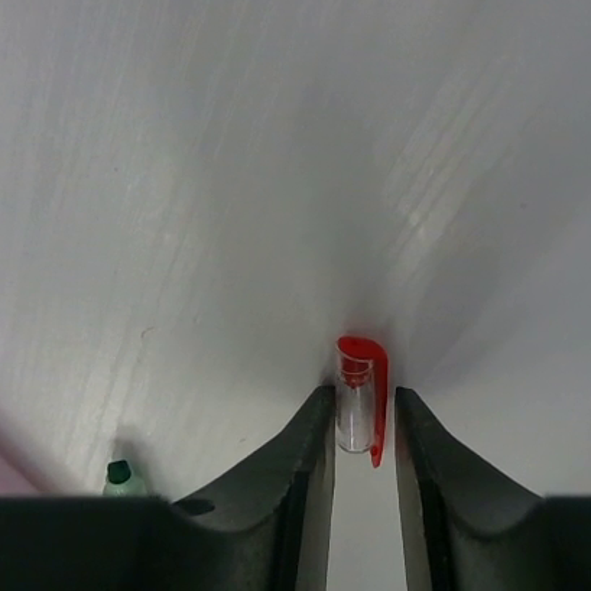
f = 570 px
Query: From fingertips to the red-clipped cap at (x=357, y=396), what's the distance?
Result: ~0.3 in
